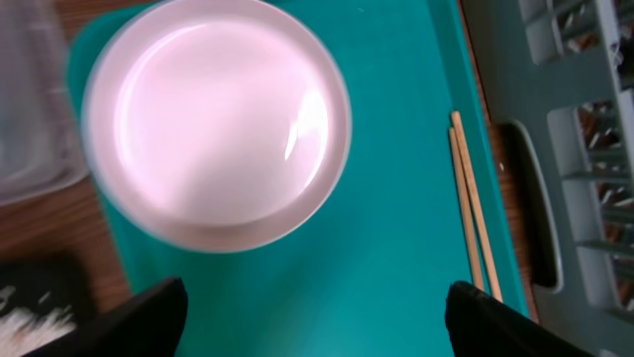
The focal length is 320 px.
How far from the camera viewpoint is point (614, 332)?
0.788 ft

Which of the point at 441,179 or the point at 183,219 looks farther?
the point at 441,179

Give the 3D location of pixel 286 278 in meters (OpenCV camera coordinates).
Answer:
(-0.026, 0.082, 0.269)

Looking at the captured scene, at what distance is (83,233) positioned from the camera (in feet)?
0.810

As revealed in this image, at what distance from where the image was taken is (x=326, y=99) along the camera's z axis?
0.261m

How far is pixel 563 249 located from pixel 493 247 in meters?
0.050

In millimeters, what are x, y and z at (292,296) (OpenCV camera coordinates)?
(-22, 98, 270)

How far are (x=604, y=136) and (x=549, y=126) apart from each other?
34 millimetres

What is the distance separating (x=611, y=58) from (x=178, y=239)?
0.305m

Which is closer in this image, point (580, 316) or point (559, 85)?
point (559, 85)

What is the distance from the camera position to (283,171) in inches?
10.30

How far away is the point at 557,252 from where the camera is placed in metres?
0.263

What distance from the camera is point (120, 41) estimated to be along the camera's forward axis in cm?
22.4

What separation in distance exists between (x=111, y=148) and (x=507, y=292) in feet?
1.149

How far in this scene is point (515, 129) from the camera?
10.84 inches

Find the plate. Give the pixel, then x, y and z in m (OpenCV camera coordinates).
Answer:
[218, 125], at (-0.079, -0.043, 0.253)

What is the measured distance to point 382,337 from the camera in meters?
0.283

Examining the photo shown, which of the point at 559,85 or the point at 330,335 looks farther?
the point at 330,335
